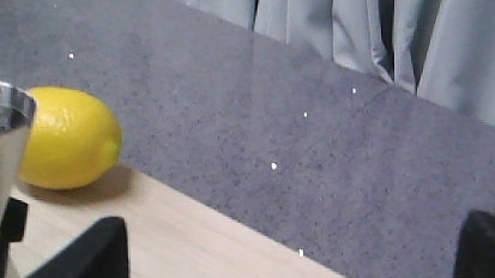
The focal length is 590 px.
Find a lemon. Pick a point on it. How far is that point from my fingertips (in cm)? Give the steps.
Where the fingertips would meet: at (305, 254), depth ≈ 11.7 cm
Lemon: at (74, 143), depth ≈ 36.6 cm
Ahead = object depth − fingertip depth = 36.6 − 11.7 = 24.9 cm
Right of the fingertips ≈ -14.1 cm
Down from the fingertips ≈ -0.2 cm
Distance = √(ahead² + right² + down²) = √(24.9² + (-14.1)² + (-0.2)²) = 28.6 cm
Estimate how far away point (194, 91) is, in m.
0.590
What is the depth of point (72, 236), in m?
0.364
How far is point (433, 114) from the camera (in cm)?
62.4
